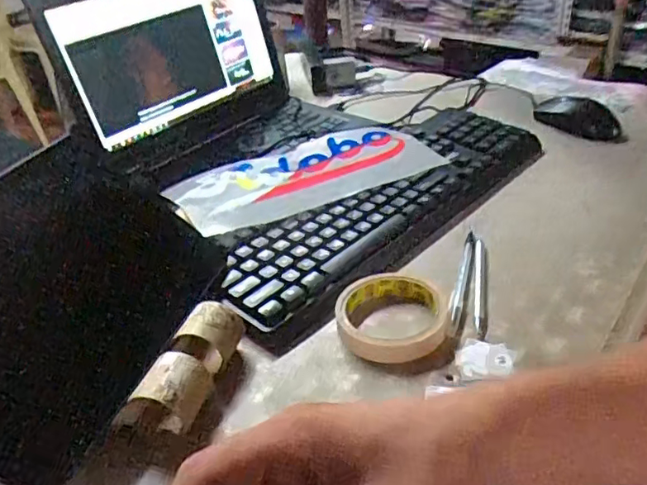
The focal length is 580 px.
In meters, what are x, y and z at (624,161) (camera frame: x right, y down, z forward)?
(0.371, -0.100, 0.701)

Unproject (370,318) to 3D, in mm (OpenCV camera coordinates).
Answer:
(40, 64, 485)

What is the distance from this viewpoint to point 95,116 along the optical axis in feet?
2.180

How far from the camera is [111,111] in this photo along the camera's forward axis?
2.175ft

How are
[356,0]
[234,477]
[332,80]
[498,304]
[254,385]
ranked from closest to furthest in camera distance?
[234,477] < [254,385] < [498,304] < [332,80] < [356,0]

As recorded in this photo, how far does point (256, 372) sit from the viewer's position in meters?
0.451

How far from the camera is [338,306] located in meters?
0.475

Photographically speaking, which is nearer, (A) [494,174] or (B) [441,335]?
(B) [441,335]

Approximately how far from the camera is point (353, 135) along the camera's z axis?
747 mm

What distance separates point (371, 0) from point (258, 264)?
2.264m

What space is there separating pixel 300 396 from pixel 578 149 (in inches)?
19.74

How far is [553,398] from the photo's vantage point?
0.245 metres

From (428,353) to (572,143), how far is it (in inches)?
16.51

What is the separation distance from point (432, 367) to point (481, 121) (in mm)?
409

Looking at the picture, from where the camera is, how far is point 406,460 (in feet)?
0.664

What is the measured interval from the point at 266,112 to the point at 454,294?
16.02 inches

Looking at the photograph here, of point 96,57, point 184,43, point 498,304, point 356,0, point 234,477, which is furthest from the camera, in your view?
point 356,0

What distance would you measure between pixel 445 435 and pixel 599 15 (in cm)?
265.0

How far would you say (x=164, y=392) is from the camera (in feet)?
1.251

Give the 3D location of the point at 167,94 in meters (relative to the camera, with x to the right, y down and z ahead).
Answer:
(-0.183, -0.173, 0.705)

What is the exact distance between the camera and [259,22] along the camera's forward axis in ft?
2.572

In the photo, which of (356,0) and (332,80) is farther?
(356,0)

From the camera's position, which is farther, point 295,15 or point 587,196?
point 295,15
